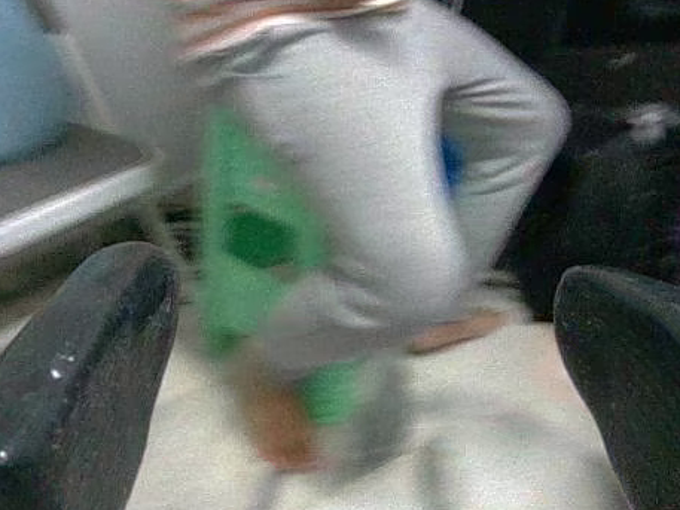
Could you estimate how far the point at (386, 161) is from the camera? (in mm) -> 663 mm
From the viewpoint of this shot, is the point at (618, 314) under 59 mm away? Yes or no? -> no
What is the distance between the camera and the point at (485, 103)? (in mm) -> 842 mm
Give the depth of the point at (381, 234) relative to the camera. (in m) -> 0.645 m
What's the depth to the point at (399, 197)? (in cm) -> 65.2 cm
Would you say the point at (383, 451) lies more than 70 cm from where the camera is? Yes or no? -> yes
